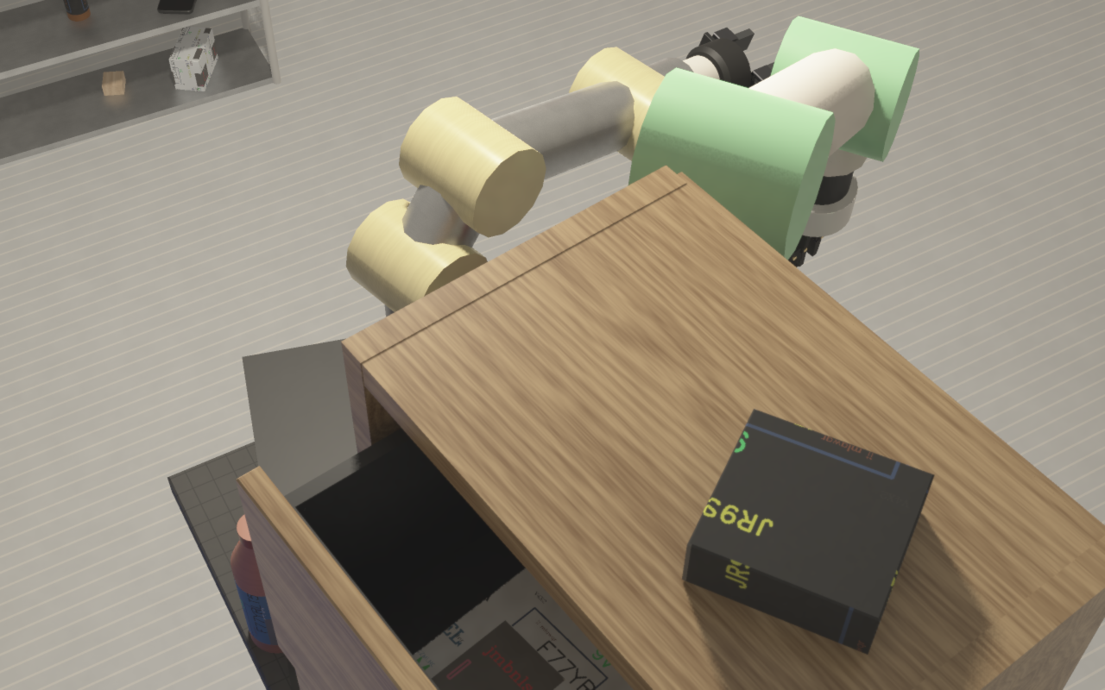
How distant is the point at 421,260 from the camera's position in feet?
4.46

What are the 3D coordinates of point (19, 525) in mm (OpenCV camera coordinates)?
(-861, 292, 2415)

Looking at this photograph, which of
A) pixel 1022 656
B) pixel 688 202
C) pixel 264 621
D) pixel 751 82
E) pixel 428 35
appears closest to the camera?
pixel 1022 656

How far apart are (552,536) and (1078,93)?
283.3 centimetres

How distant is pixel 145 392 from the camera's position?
2596mm

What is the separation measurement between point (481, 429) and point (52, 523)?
1.96 metres

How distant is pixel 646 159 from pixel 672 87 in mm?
49

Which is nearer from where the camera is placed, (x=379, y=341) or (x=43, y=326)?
(x=379, y=341)

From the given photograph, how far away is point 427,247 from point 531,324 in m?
0.70

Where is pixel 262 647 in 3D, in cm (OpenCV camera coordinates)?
(-25.8, 26.9, 133.1)

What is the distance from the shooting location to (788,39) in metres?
1.22

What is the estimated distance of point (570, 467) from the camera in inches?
24.81

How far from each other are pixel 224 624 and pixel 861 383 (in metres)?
1.81

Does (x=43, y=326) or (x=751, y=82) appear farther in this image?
(x=43, y=326)

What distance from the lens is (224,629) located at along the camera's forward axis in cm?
229.8

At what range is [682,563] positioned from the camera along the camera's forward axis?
60.0 cm

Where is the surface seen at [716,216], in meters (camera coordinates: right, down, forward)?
(0.080, -0.062, 0.728)

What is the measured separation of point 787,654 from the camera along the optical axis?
1.885 ft

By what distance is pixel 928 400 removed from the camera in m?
0.66

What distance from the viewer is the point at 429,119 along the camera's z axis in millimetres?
1361

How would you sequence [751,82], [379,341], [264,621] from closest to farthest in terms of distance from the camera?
1. [379,341]
2. [264,621]
3. [751,82]

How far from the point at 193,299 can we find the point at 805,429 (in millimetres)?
2261
